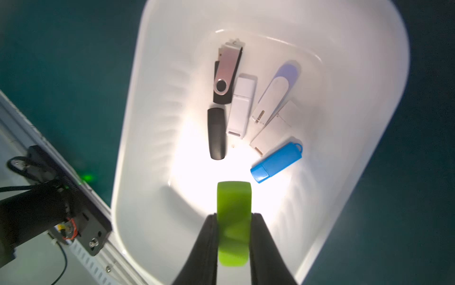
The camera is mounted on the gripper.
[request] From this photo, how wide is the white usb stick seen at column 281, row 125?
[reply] Approx. 1.9 cm
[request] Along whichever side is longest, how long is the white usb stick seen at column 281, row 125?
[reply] Approx. 5.5 cm
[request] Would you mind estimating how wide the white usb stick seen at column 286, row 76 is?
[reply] Approx. 1.7 cm
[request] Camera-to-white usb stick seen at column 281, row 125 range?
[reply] Approx. 15.7 cm
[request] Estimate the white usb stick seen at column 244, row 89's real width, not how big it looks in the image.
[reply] Approx. 2.0 cm
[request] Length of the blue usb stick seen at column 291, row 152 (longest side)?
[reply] Approx. 5.5 cm
